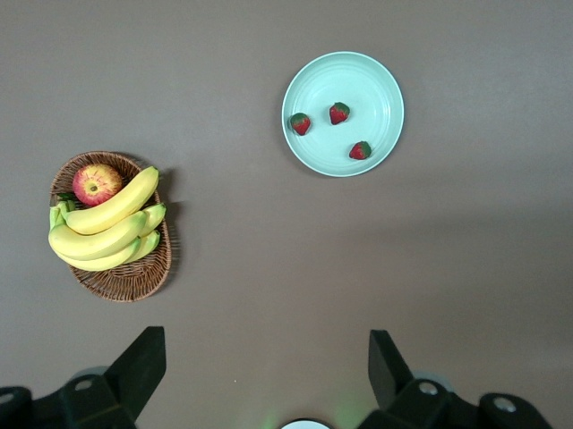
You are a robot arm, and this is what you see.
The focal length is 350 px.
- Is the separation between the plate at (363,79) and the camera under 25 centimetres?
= No
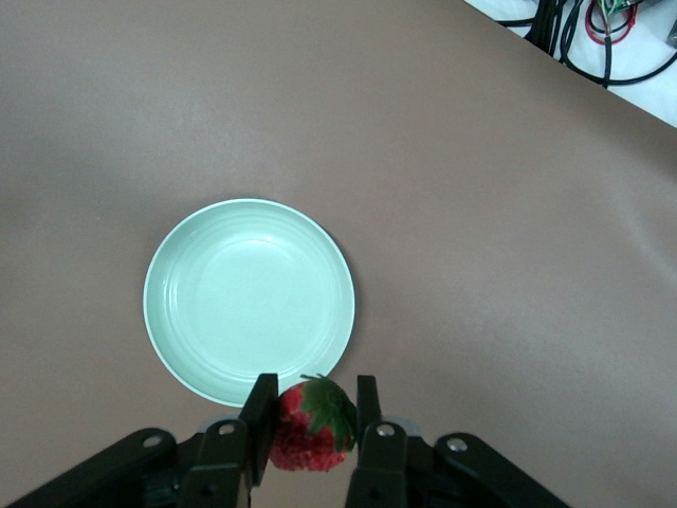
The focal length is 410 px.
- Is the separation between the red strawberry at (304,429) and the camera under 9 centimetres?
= No
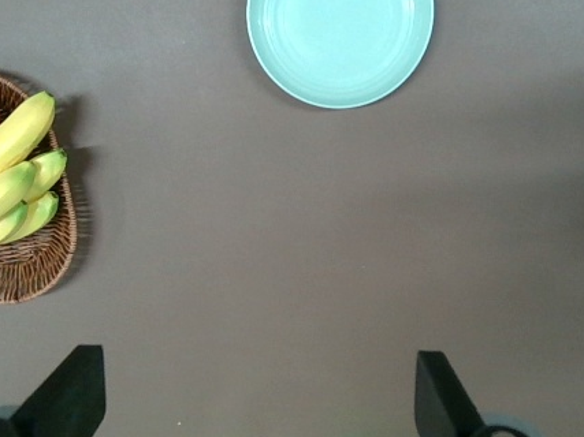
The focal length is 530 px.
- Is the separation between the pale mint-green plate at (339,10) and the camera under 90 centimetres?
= Yes
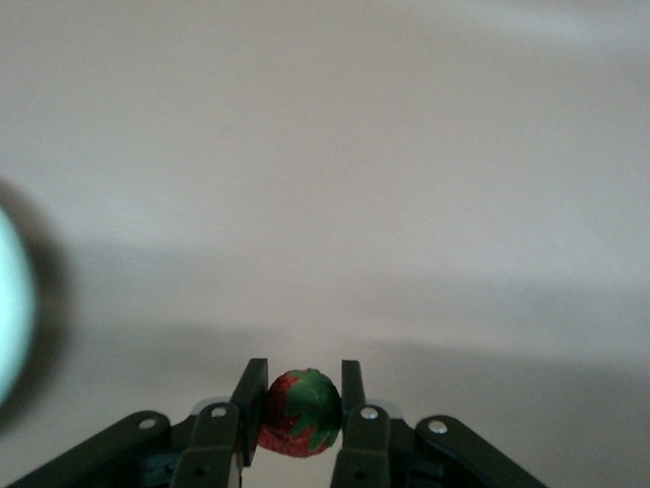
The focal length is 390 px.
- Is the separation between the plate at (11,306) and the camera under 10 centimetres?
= No
